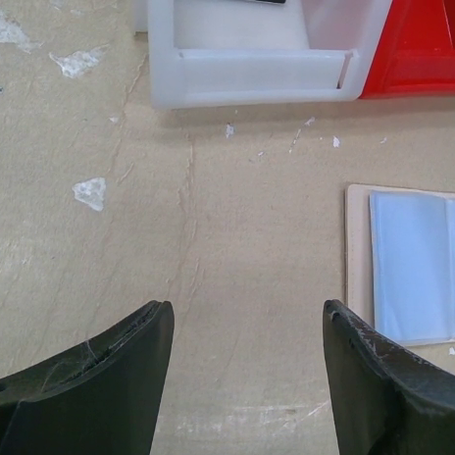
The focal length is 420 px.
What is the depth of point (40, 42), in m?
0.215
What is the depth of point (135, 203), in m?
0.225
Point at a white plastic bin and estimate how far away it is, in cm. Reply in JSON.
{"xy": [239, 53], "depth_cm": 20.6}
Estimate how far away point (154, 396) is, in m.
0.123
